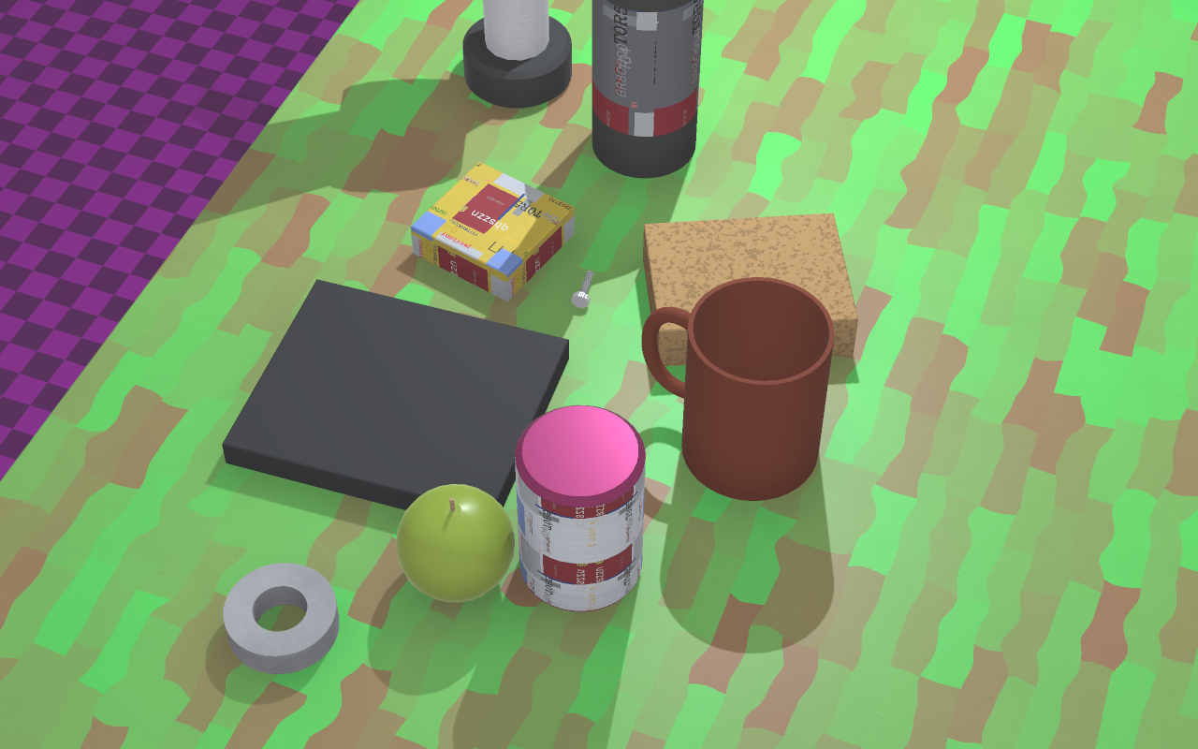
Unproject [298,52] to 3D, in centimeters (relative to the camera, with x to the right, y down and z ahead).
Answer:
(-39.7, -42.4, 263.3)

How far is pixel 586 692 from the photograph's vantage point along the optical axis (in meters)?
1.151

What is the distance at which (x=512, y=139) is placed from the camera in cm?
146.3

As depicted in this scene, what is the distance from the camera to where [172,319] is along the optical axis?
1.344 meters

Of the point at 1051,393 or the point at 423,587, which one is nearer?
the point at 423,587

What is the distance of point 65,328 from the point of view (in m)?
2.306

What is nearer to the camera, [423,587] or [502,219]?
[423,587]

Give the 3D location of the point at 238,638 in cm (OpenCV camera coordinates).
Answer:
(-20.8, 15.2, 115.2)

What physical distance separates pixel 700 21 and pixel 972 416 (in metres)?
0.326

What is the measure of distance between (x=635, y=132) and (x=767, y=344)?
0.225 meters

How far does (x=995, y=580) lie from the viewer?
120.4cm

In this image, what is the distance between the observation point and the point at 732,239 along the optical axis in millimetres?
1345

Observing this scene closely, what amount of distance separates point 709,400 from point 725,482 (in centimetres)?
7.0

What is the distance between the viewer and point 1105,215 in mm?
1412

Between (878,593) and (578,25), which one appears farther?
(578,25)

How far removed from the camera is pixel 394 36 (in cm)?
154.1

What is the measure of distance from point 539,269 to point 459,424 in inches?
6.44
